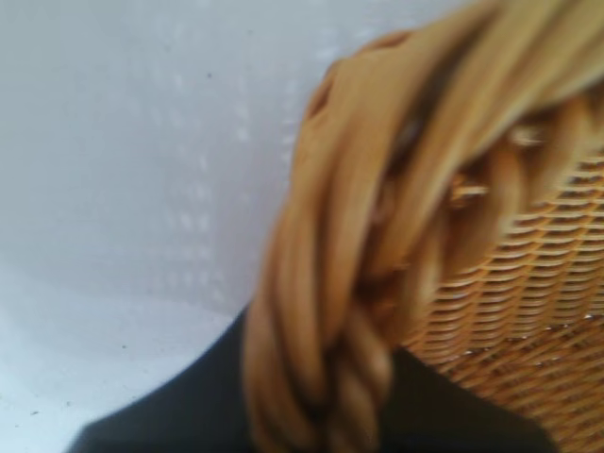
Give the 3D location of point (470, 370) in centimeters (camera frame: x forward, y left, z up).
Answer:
(18.9, -6.3, -6.0)

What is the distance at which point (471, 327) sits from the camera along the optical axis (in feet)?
0.600

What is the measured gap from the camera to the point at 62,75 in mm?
122

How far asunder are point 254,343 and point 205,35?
0.082 m

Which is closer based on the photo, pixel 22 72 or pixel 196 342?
pixel 22 72

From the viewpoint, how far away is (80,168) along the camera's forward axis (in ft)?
0.442

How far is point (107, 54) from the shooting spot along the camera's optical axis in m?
0.123

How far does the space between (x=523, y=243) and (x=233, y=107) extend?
107 mm

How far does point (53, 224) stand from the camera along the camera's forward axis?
140 mm

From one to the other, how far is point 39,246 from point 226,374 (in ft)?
0.308

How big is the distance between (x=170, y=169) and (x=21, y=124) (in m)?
0.038

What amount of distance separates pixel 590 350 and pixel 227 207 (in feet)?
0.502

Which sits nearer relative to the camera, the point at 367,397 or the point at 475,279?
the point at 367,397

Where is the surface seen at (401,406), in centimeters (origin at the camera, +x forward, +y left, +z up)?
(6.4, -1.2, -2.5)

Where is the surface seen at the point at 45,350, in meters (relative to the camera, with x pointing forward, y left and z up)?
(0.160, 0.085, -0.044)

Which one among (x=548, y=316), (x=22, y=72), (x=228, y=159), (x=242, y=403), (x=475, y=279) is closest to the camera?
(x=242, y=403)

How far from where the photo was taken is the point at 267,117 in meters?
0.143

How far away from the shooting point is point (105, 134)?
132 millimetres

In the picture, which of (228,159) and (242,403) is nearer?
(242,403)

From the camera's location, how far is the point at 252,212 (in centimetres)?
15.7

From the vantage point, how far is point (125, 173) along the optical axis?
0.139 metres

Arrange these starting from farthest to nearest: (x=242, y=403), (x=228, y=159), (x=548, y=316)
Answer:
(x=548, y=316) → (x=228, y=159) → (x=242, y=403)

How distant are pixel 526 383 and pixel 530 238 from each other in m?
0.062
